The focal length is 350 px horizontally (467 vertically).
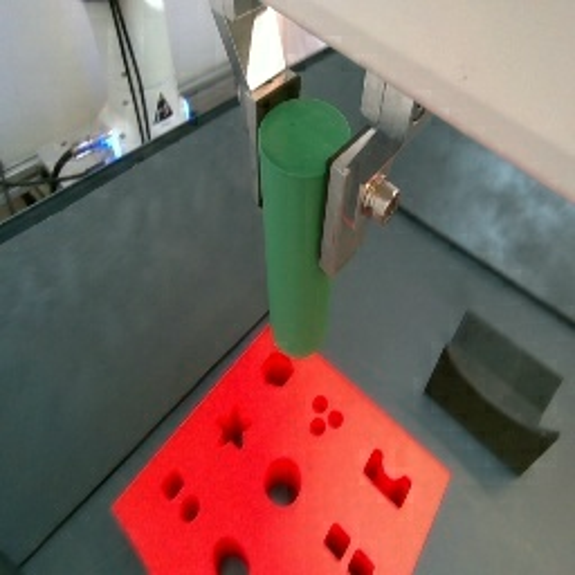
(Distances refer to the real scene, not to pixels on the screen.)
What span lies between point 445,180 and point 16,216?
23.79 inches

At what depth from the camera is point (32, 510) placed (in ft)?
1.112

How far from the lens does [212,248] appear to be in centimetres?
45.6

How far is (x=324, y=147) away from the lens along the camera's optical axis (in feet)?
0.400

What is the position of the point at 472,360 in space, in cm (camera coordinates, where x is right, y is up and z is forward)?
(25.5, -7.0, 46.3)

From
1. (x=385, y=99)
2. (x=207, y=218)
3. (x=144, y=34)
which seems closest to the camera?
(x=385, y=99)

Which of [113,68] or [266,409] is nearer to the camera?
[266,409]

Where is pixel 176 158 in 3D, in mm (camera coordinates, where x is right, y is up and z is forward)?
(-129, 122, 434)

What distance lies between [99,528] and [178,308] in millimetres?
191

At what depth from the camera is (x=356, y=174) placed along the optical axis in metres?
0.109

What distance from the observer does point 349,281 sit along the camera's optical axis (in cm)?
54.2

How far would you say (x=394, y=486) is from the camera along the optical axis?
344 millimetres

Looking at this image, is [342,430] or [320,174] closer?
[320,174]

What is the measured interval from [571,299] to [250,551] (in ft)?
1.685

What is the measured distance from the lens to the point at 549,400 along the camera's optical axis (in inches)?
16.62

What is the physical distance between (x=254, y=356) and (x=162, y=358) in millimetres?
110

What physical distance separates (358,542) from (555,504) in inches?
9.40

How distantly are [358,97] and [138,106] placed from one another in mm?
367

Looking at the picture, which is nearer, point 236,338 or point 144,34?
point 236,338

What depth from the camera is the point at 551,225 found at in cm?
52.0

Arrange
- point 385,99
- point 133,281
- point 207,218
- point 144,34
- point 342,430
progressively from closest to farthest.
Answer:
point 385,99, point 342,430, point 133,281, point 207,218, point 144,34

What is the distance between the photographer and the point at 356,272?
21.79 inches

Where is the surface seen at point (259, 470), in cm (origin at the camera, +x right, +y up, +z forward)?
(-2.1, -13.1, 34.0)
